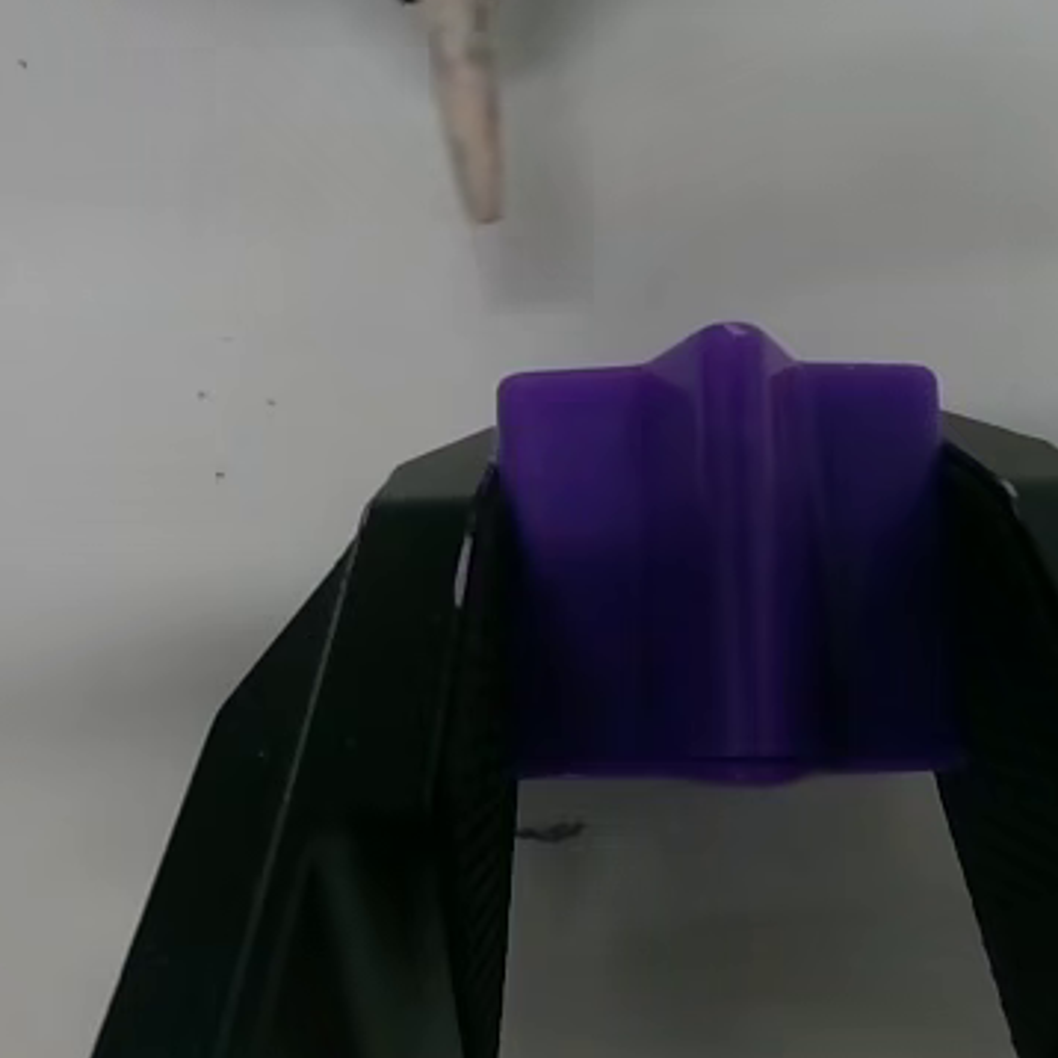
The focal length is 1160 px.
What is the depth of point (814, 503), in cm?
7.8
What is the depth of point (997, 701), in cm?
7.2
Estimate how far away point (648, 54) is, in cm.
11.2
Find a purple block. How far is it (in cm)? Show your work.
Pixel: (722, 503)
Opposite edges: (713, 326), (737, 778)
Size in pixels = √((737 - 713)² + (778 - 326)²) = 453 px
True size ≈ 2.9 cm
Depth = focal length · true size / size in pixels = 1160 · 2.9 / 453 = 7.4 cm
